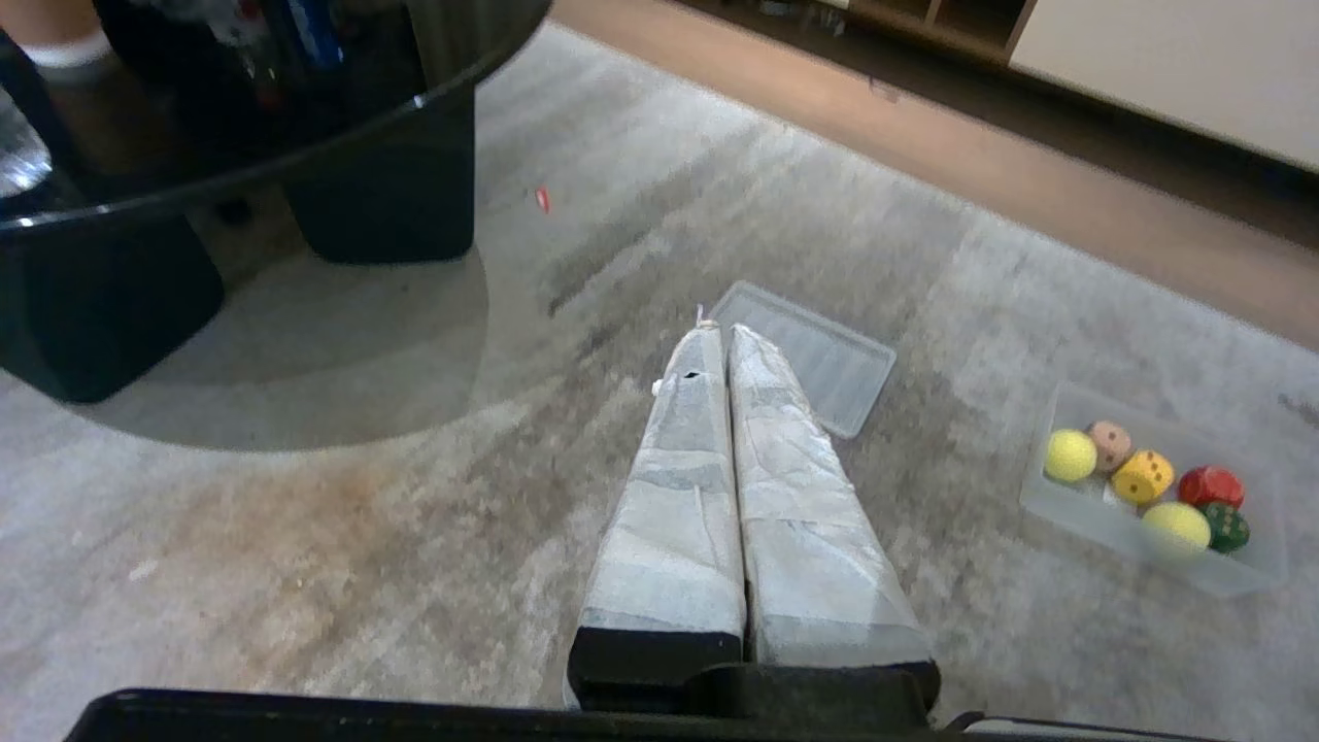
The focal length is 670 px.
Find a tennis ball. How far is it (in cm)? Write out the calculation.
Pixel: (1074, 454)
Endpoints: (1067, 481), (1077, 429)
Apparent span = √((1077 - 1067)² + (481 - 429)²) = 53 px
Physical span ≈ 6.7 cm
Distance from the camera = focal length × physical span / apparent span = 670 × 6.7 / 53 = 84.7 cm
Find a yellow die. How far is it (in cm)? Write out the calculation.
Pixel: (1142, 480)
Endpoints: (1123, 498), (1164, 457)
Apparent span = √((1164 - 1123)² + (498 - 457)²) = 58 px
Physical span ≈ 6.9 cm
Distance from the camera = focal length × physical span / apparent span = 670 × 6.9 / 58 = 79.7 cm
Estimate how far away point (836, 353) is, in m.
0.964
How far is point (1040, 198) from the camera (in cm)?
126.0
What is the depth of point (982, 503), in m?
0.829
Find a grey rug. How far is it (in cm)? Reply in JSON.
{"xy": [304, 524], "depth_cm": 75.8}
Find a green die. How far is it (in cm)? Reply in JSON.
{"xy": [1229, 529], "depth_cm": 76.7}
